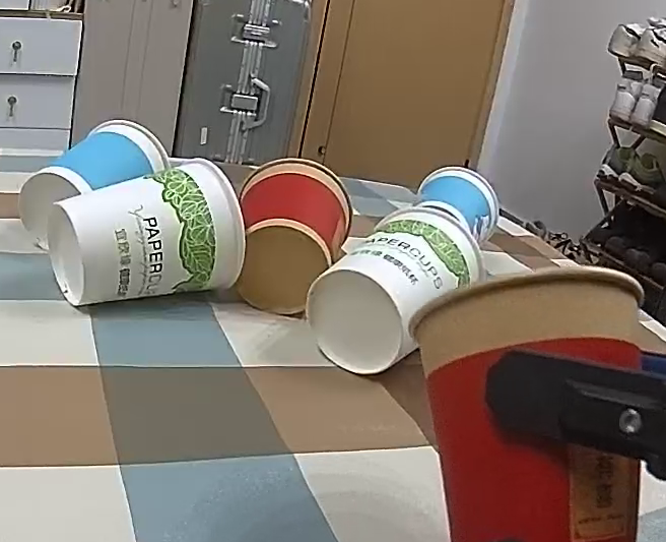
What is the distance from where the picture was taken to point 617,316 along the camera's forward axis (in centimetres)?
15.4

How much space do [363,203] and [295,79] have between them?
168.9 centimetres

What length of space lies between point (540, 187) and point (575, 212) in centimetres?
29.0

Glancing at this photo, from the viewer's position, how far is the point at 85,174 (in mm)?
365

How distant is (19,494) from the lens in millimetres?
181

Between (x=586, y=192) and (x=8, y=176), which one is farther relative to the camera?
(x=586, y=192)

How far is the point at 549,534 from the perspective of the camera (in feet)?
0.471

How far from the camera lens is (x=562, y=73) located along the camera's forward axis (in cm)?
312.5

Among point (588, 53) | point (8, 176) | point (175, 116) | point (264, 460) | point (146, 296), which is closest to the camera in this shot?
point (264, 460)

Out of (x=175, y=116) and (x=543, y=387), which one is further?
(x=175, y=116)

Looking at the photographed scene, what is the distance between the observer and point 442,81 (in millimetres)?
3310

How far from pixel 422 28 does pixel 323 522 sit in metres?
3.258

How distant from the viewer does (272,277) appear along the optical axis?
0.355 m

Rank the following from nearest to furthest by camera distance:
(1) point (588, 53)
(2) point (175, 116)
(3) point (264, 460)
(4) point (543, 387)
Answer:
(4) point (543, 387) → (3) point (264, 460) → (2) point (175, 116) → (1) point (588, 53)

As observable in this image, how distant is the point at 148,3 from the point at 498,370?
204.1cm

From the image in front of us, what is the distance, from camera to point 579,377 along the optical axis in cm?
13.6

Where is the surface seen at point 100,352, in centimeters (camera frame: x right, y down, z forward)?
(-10.9, 3.7, 27.9)

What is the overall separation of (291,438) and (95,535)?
0.322 feet

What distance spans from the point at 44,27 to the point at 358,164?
188.5cm

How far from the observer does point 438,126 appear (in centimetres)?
341.4

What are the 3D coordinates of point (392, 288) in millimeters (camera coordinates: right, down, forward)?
(28, 8, 299)

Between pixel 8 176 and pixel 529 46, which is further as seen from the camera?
pixel 529 46

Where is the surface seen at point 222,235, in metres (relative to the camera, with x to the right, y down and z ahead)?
(-0.058, -0.019, 0.329)
